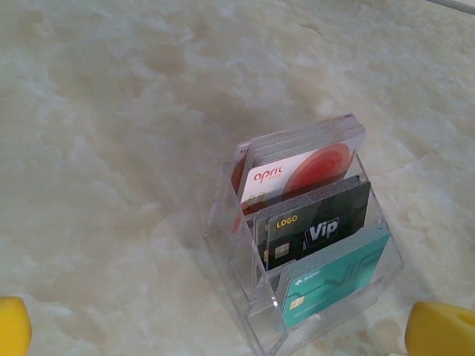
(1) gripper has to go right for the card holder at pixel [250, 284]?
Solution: Yes.
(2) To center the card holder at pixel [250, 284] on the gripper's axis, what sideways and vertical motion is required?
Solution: Right 20 millimeters, down 82 millimeters.
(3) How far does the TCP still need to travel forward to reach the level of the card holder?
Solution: 107 millimeters.
